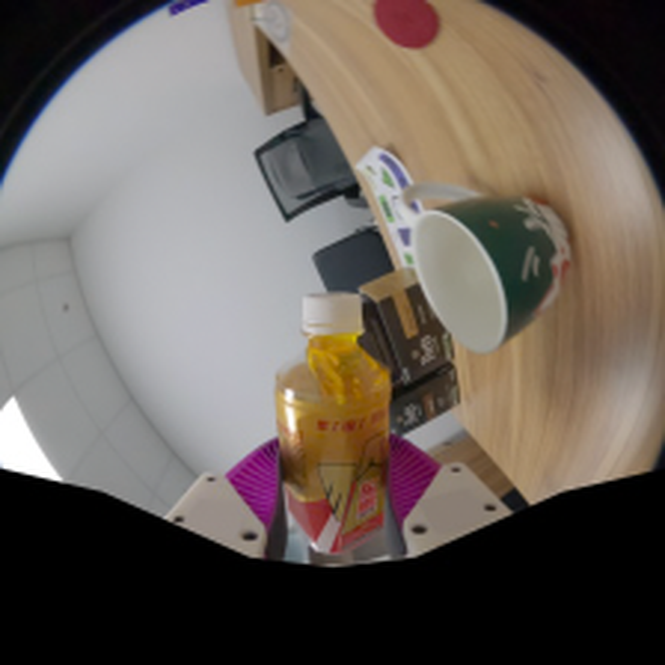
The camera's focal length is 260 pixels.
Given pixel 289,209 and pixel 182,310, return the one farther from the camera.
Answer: pixel 182,310
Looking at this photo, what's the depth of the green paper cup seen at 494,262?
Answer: 0.09 m
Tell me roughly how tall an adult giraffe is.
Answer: An adult giraffe is roughly 4.5 to 5.5 metres tall.
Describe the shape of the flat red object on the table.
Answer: The flat red object is round, like a disc.
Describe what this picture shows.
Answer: A gripper with purple ribbed fingers holds a bottle of yellow drink near a wooden table with a green and white mug on it, with a chair and a pale wall in the background.
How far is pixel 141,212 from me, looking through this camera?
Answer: 1.16 m
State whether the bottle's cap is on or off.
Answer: The bottle's cap is on.
